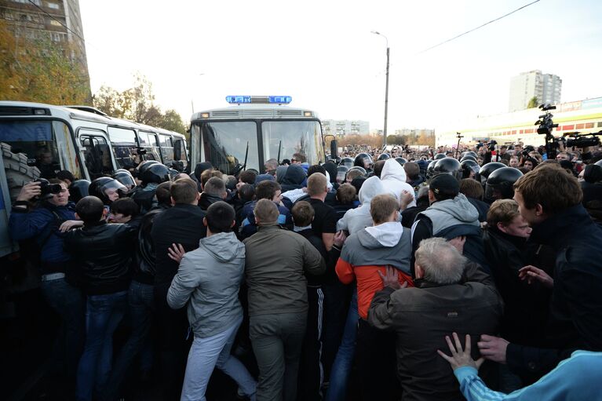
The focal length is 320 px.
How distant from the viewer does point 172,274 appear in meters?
3.08

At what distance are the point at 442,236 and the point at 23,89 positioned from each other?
18159 millimetres

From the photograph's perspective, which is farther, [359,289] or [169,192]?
[169,192]

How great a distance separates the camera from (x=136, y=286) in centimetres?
329

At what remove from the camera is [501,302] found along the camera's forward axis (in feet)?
6.67

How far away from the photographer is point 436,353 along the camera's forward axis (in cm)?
193

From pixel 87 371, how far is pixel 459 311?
349 cm

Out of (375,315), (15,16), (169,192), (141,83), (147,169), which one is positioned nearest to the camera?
(375,315)

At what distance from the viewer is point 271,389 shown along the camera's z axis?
110 inches

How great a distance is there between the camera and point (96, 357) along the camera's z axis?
10.7 feet

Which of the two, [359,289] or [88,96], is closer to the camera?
[359,289]

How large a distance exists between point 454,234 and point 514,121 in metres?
62.2

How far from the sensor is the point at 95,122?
845 centimetres

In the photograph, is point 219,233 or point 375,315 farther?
point 219,233

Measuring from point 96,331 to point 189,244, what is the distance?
4.54ft

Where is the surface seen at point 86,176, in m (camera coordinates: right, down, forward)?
(-4.78, -0.53, 7.16)

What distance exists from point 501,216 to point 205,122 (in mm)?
6273

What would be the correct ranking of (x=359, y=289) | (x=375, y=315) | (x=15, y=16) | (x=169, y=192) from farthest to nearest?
(x=15, y=16) > (x=169, y=192) > (x=359, y=289) > (x=375, y=315)

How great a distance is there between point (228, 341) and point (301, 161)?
4678mm

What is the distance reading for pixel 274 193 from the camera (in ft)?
11.7

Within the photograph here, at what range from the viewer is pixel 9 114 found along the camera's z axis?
18.8ft

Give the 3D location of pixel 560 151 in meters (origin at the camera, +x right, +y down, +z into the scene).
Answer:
(8.05, -1.51, 9.93)

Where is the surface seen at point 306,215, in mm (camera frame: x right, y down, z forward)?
(55, 150, 3227)
